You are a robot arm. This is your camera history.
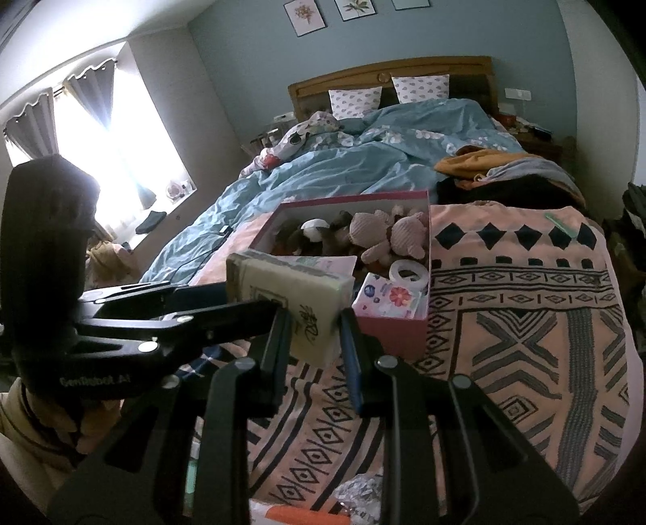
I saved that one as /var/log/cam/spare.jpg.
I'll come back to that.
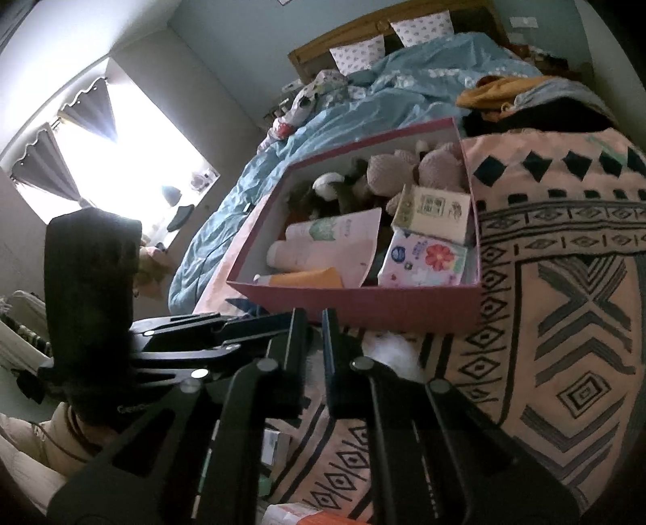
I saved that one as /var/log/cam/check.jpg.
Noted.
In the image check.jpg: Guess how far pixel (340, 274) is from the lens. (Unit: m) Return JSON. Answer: {"value_m": 0.264}
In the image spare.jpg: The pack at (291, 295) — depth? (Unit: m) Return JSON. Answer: {"value_m": 0.120}
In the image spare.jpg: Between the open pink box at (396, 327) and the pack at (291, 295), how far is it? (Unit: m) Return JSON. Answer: {"value_m": 0.162}
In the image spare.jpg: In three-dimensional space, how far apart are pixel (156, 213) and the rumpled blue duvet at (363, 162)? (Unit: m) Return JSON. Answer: {"value_m": 2.042}
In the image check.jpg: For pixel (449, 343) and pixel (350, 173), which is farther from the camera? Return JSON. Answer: {"value": "pixel (350, 173)"}
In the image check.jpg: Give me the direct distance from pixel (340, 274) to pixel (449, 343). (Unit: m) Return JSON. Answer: {"value_m": 0.139}
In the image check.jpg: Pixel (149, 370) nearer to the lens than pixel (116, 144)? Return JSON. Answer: {"value": true}
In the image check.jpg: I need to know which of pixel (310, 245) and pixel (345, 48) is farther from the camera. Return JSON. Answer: {"value": "pixel (345, 48)"}
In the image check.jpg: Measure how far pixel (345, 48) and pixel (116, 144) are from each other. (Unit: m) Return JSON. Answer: {"value_m": 2.185}
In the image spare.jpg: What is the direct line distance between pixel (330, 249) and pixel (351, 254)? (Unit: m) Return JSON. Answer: {"value_m": 0.039}
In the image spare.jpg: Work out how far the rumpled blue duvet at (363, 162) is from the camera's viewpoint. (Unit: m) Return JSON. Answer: {"value_m": 0.948}
